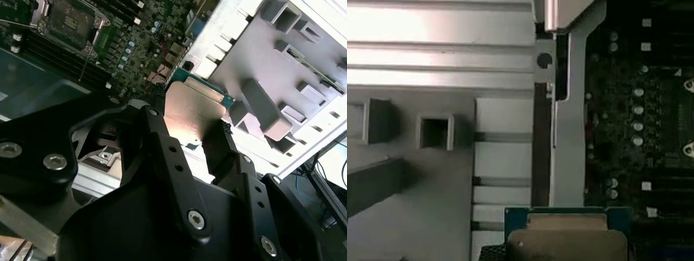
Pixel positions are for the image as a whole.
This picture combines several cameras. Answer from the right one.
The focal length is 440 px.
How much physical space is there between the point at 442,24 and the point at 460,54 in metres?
0.03

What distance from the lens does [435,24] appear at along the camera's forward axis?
1.317ft

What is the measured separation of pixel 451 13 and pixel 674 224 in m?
0.27

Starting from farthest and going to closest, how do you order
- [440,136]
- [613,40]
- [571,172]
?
1. [440,136]
2. [613,40]
3. [571,172]

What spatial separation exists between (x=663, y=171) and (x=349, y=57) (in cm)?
29.8

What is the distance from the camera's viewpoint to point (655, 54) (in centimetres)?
36.8

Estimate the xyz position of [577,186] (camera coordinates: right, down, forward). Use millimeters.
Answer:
(29, 28, 229)

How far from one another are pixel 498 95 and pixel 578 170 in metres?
0.19

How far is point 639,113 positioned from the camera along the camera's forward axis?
0.37m

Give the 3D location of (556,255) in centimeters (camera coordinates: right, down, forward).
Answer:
(1.3, 4.3, 15.7)

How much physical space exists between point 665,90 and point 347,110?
11.07 inches

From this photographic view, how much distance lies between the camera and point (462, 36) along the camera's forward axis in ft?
1.31

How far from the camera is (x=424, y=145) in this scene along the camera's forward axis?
36.4 centimetres

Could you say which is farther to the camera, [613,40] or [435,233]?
[435,233]

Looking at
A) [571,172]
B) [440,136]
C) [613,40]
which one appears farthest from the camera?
[440,136]

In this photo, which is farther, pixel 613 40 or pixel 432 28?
pixel 432 28

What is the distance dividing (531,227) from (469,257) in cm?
26.2

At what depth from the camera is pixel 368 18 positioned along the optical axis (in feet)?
1.33

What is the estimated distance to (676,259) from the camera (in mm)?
362

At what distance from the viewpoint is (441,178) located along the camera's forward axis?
1.313 ft

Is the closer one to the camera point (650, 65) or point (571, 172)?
point (571, 172)

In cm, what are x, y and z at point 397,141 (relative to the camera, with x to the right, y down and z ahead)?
(-11.0, 0.9, 40.0)

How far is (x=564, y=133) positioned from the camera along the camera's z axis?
0.23 meters
